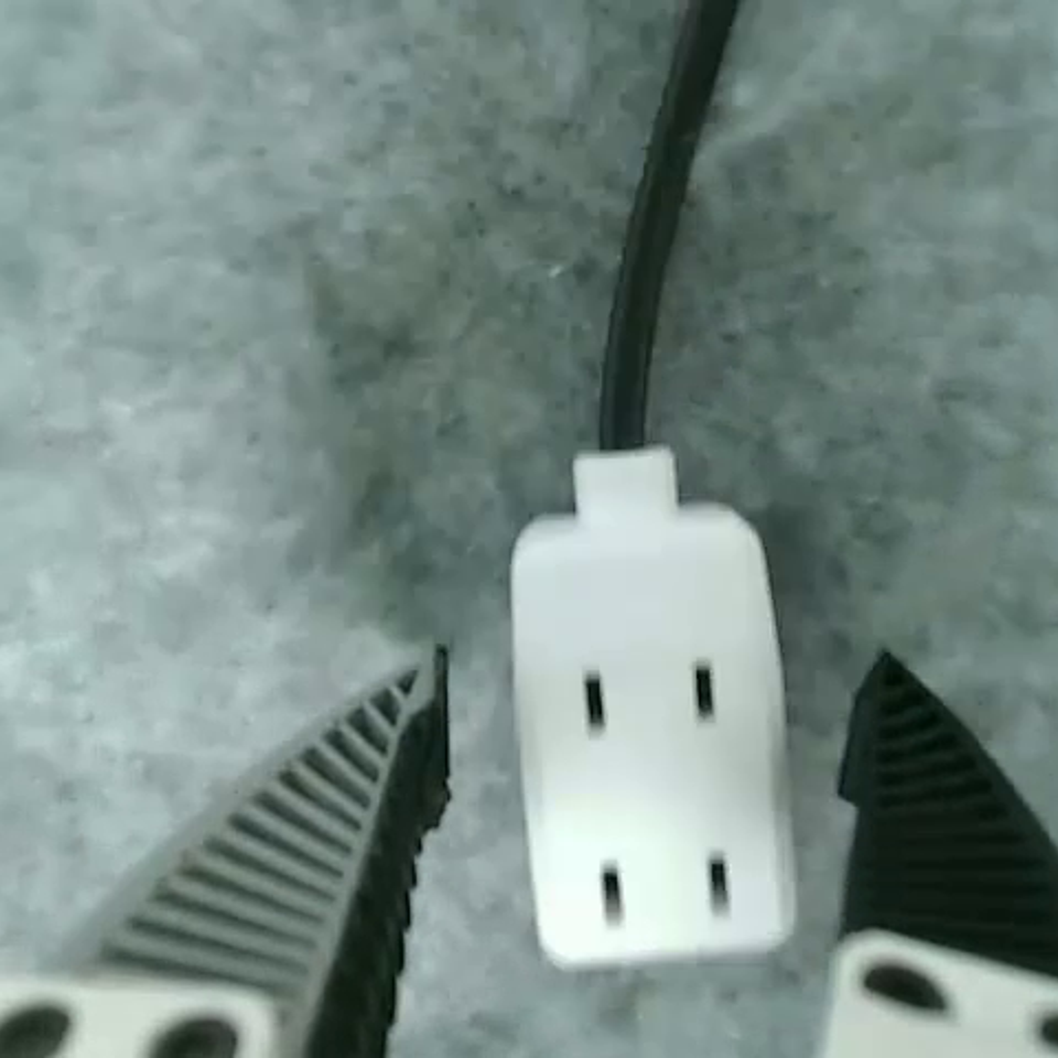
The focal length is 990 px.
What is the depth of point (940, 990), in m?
0.072
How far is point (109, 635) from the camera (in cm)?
13.0
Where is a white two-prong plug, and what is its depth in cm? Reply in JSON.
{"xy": [646, 655], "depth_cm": 10.6}
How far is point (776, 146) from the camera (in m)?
0.114
